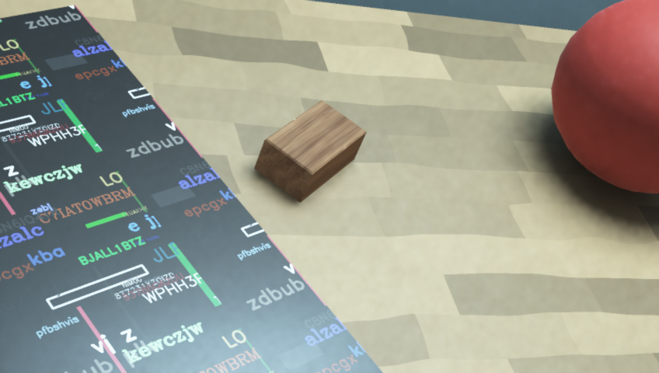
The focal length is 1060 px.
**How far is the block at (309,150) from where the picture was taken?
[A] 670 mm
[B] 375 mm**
[B] 375 mm

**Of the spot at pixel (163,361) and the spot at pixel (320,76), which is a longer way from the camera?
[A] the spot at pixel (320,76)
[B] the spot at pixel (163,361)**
[A] the spot at pixel (320,76)

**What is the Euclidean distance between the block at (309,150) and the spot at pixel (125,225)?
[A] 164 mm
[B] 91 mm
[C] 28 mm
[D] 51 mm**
[B] 91 mm

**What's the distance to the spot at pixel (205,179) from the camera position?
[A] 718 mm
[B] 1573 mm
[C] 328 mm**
[C] 328 mm

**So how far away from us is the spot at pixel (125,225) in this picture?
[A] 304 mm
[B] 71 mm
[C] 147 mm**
[A] 304 mm

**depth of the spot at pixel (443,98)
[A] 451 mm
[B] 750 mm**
[A] 451 mm

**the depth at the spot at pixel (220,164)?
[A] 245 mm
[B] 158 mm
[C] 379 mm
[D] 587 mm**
[C] 379 mm

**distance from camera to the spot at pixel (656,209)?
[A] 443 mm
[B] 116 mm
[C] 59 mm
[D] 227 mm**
[A] 443 mm

